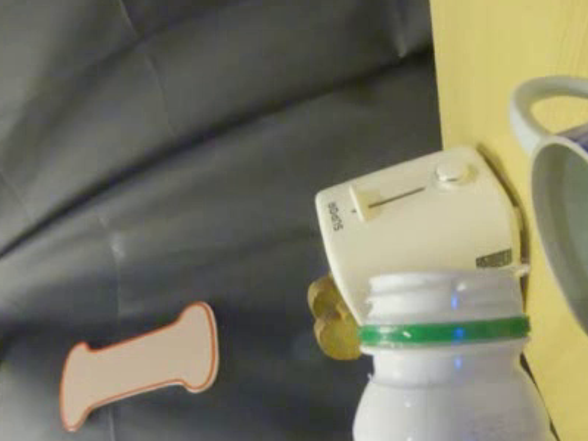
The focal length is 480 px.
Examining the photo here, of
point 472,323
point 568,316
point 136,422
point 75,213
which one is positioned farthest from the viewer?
point 75,213

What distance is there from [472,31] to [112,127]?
62.7 cm

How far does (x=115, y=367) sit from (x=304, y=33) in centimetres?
65.4

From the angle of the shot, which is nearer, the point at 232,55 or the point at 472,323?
the point at 472,323

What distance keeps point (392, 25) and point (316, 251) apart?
0.43m

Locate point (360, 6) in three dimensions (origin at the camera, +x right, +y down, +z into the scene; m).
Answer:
(0.065, -0.377, 0.664)

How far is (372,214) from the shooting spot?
43.9 cm

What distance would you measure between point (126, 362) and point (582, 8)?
2.533 ft

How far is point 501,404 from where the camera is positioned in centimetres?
8.4

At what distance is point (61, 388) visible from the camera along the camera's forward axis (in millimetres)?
733

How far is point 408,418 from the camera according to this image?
0.286 feet

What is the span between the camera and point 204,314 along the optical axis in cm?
73.8

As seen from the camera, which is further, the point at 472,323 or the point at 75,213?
the point at 75,213

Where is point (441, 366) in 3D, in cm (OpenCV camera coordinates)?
(2.9, 3.4, 8.9)

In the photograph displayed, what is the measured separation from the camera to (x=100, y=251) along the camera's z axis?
0.91 meters

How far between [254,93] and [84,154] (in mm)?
344

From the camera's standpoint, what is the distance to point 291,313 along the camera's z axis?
2.264ft

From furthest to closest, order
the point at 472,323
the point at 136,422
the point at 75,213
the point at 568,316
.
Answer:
the point at 75,213, the point at 136,422, the point at 568,316, the point at 472,323

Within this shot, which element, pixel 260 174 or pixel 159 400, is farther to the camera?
pixel 260 174

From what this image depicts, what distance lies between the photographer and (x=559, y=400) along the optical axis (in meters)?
0.44

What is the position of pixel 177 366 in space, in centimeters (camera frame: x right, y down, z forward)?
(-18.8, 23.3, 68.5)

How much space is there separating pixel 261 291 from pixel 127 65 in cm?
49.7

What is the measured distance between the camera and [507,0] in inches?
13.29
